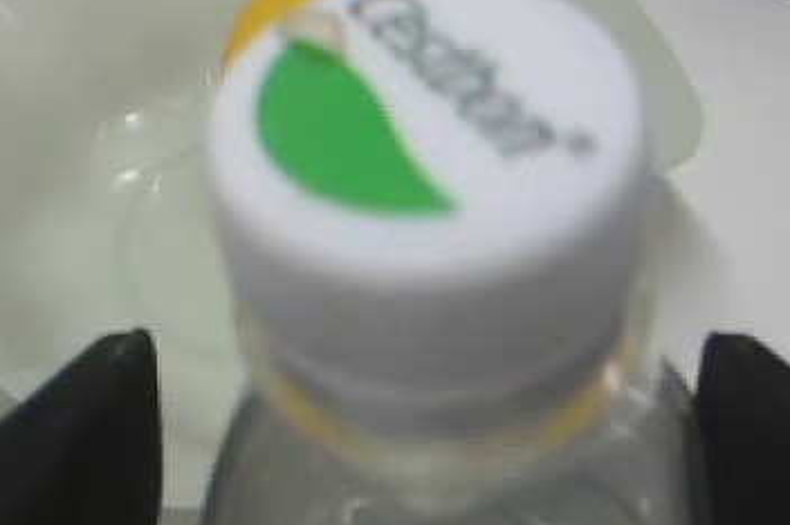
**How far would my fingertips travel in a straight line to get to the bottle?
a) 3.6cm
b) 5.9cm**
a) 3.6cm

